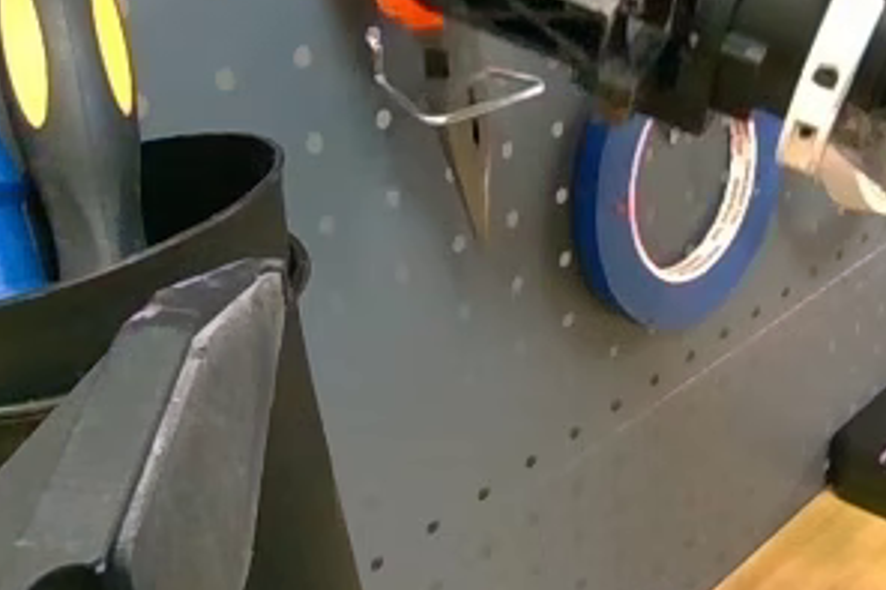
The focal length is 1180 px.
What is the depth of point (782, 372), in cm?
55.5
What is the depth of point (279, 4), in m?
0.307
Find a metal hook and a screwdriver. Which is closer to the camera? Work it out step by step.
Metal hook: pixel (495, 73), depth ≈ 35.7 cm
Screwdriver: pixel (55, 22), depth ≈ 22.7 cm
Comparison: 22.7 < 35.7
Answer: screwdriver
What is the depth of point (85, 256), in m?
0.227
